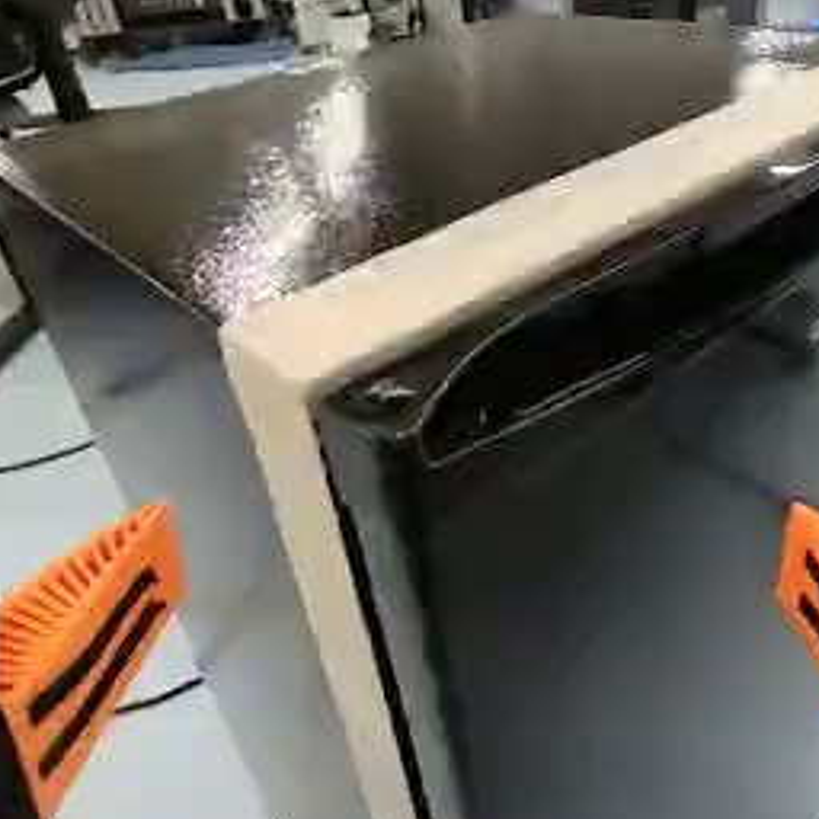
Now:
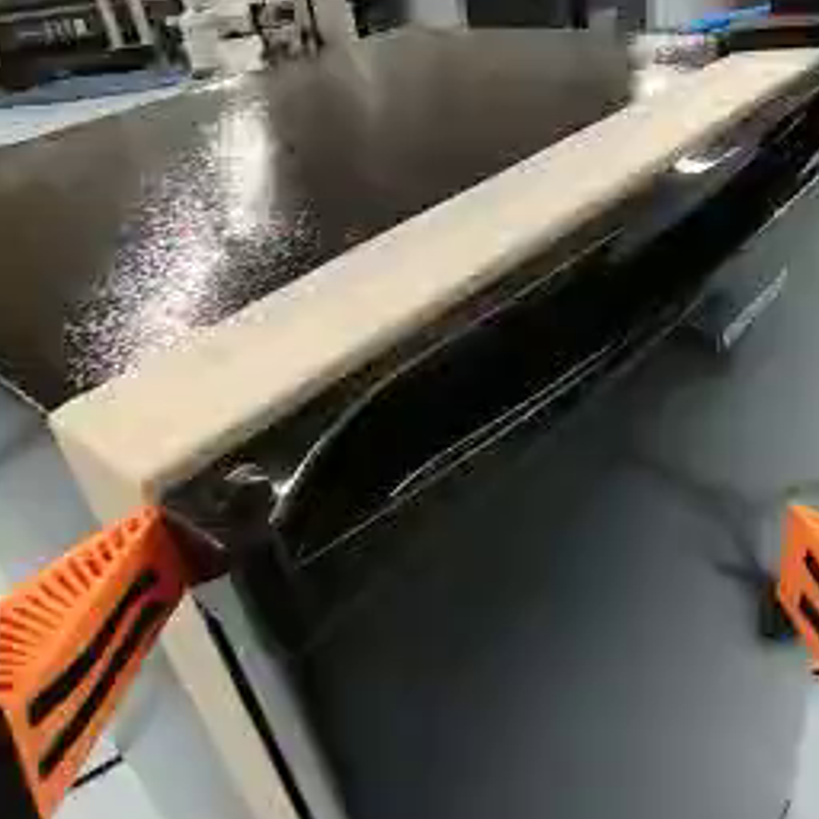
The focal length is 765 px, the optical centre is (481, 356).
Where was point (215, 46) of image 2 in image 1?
[326, 23]
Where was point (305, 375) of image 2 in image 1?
[435, 315]
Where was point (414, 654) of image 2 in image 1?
[507, 572]
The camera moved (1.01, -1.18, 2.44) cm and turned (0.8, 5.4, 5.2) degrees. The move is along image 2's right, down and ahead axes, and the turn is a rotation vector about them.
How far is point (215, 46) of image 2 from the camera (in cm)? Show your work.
Match in image 1: (326, 23)
Lens distortion: small
With the camera's turn undone = (326, 23) rotated by (-0.8, -5.4, -5.2) degrees = (220, 46)
Shift in x = 220 - 215 = 5 px, too small to triangulate
Depth ≈ 285.2 cm
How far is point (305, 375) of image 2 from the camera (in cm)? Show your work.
Match in image 1: (435, 315)
Lens distortion: small
With the camera's turn undone = (435, 315) rotated by (-0.8, -5.4, -5.2) degrees = (359, 333)
Shift in x = 359 - 305 = 54 px
Pixels from centre = 359 - 481 = -122 px
Depth = (focal length · move right - pixels from centre · move ahead) / shift = (765 · 1.01 - (-122) · 2.44) / 54 = (772.65 - (-297.68)) / 54 = 1070.33 / 54 = 19.8 cm
